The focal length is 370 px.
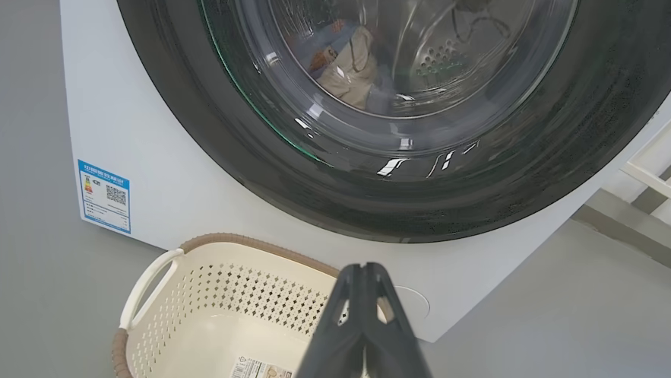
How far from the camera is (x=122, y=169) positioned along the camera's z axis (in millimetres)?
485

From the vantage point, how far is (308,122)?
0.404m

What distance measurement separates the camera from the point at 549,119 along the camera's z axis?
0.314 metres

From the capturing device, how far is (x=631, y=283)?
3.297 ft

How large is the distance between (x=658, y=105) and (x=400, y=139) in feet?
0.752

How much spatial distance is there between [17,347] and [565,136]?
62.7cm

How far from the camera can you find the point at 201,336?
51.3 cm

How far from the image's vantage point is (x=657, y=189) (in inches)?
47.24

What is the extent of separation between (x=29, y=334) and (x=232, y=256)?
24.8cm

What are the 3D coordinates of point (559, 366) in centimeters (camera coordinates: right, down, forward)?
(44.1, 35.2, 66.8)

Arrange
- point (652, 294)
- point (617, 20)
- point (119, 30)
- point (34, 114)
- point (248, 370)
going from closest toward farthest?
1. point (617, 20)
2. point (119, 30)
3. point (248, 370)
4. point (34, 114)
5. point (652, 294)

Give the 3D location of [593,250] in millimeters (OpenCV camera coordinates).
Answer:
(800, 191, 1064)

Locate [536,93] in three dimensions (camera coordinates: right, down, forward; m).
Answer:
(0.182, -0.087, 0.322)

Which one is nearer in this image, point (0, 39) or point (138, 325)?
point (138, 325)

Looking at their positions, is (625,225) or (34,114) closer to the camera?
(34,114)

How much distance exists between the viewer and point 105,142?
0.461 metres

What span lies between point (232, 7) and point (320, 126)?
0.440 feet

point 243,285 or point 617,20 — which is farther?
point 243,285

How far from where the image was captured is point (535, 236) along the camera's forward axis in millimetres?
428

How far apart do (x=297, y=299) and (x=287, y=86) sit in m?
0.289

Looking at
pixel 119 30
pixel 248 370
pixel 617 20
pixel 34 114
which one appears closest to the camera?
pixel 617 20

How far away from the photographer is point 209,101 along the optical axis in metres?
0.362

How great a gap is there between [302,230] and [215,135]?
17.0cm
